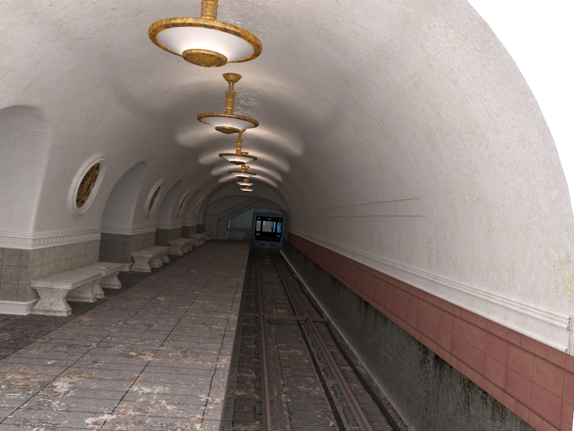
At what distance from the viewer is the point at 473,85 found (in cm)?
406

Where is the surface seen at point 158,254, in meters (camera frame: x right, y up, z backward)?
(-3.71, -1.13, -14.40)

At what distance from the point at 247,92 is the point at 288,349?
18.6 ft

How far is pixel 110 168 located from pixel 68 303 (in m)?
2.90

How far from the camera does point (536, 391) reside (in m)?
3.89

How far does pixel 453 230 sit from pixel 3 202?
635 centimetres

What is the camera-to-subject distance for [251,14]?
5558mm

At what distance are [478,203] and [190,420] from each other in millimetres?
3311

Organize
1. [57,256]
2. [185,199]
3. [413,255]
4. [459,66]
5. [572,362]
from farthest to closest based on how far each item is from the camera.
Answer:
[185,199]
[57,256]
[413,255]
[459,66]
[572,362]

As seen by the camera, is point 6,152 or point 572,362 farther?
point 6,152

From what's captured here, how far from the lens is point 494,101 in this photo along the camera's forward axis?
3904 mm

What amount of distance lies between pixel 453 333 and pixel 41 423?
413 centimetres

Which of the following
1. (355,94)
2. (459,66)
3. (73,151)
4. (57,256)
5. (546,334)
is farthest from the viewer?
(57,256)

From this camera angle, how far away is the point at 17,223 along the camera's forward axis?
7408mm

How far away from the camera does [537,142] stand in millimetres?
3625

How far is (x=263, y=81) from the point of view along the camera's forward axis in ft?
26.8

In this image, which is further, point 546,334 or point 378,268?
point 378,268

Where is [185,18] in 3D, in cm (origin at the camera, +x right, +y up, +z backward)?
(-81, 157, -396)

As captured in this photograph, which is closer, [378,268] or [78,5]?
[78,5]

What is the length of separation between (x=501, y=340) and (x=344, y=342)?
7423 millimetres

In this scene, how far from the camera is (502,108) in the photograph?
3.86m

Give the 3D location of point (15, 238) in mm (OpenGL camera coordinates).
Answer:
(-4042, -338, -7399)

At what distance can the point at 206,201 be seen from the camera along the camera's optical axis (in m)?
31.0
